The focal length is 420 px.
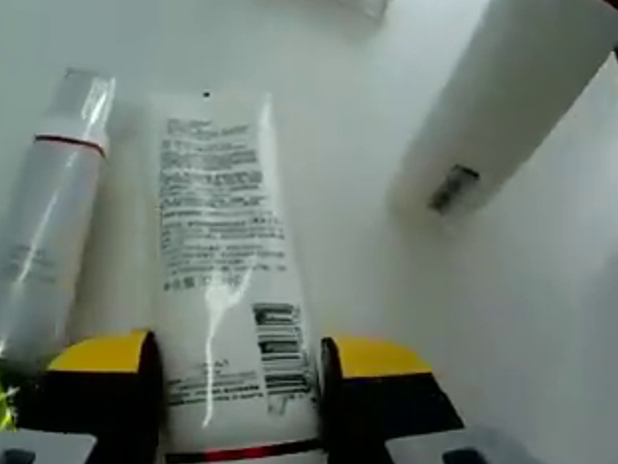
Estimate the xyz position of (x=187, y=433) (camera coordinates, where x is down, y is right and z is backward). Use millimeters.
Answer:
(50, -27, -92)

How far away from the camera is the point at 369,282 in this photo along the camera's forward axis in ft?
0.54

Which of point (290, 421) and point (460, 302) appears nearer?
point (290, 421)

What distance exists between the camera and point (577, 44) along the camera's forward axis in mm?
92

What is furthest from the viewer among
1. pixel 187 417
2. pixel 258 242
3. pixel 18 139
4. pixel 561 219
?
pixel 561 219

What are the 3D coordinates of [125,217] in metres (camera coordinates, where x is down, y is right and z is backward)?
(-0.004, -0.069, -0.149)

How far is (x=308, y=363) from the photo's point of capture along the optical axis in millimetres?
106

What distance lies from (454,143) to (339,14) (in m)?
0.16

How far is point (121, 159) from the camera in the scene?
6.29 inches

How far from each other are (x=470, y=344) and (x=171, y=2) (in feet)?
0.80

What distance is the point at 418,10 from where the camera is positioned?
0.908 ft

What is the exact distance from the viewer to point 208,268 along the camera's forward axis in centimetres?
11.5

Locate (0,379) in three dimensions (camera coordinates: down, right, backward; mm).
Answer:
(56, -98, -107)

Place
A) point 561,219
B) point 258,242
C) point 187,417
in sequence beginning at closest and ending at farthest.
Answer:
point 187,417 < point 258,242 < point 561,219

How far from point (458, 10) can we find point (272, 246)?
0.28m

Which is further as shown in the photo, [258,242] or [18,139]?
[18,139]

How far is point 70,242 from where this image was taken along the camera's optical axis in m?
0.11

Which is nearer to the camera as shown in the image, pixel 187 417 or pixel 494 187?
pixel 187 417

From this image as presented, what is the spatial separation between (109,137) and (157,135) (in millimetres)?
34

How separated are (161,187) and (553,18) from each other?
0.431 feet

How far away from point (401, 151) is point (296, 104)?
0.06 m

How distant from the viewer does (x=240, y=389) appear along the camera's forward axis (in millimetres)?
98

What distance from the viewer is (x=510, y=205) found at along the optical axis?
202 millimetres
